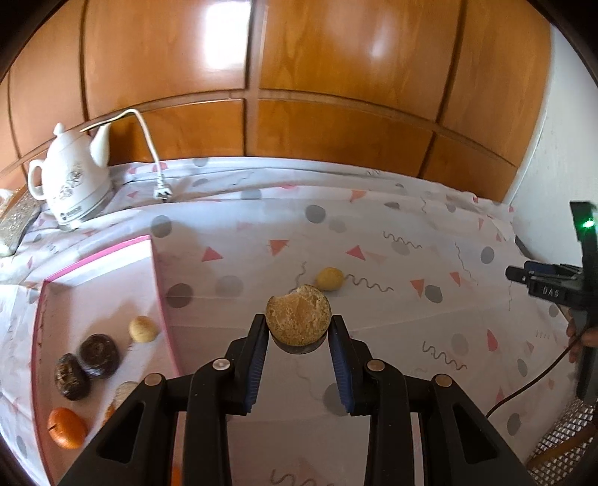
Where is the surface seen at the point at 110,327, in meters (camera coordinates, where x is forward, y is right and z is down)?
(0.170, -0.192, 0.069)

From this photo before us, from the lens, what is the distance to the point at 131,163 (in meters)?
0.360

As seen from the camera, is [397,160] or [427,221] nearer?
[427,221]

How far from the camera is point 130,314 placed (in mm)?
185

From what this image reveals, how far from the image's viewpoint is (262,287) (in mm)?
240

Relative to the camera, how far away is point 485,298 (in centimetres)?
26.2

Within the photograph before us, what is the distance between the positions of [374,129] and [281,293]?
36.3 centimetres

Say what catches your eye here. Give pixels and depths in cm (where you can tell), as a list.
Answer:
- patterned tablecloth (374, 232): 33.2 cm
- halved fruit (298, 319): 10.0 cm
- wooden panels (336, 75): 29.8 cm
- white kettle (71, 187)
- yellow fruit (330, 279): 24.2 cm

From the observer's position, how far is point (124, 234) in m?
0.245

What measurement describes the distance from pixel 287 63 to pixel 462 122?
39.0 cm

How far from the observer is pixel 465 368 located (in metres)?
0.187

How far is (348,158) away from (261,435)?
462 millimetres

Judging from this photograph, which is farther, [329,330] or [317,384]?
[317,384]

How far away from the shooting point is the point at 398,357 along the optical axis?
0.198 m

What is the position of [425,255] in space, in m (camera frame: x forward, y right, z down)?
(0.311, 0.195, -0.007)

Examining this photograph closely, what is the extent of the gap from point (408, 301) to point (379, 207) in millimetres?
167

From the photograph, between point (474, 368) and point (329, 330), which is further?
point (474, 368)

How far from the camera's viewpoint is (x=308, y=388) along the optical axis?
0.171m
